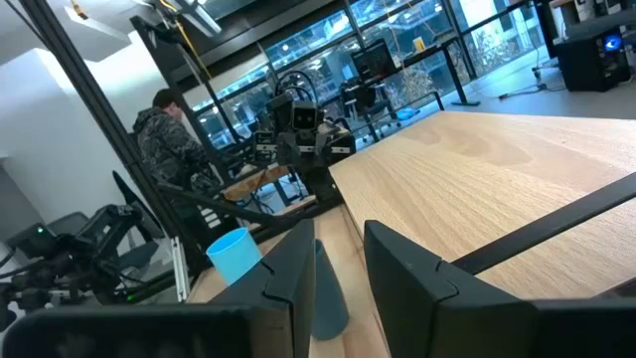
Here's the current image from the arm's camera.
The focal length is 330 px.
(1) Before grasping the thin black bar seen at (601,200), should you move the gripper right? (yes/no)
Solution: Yes.
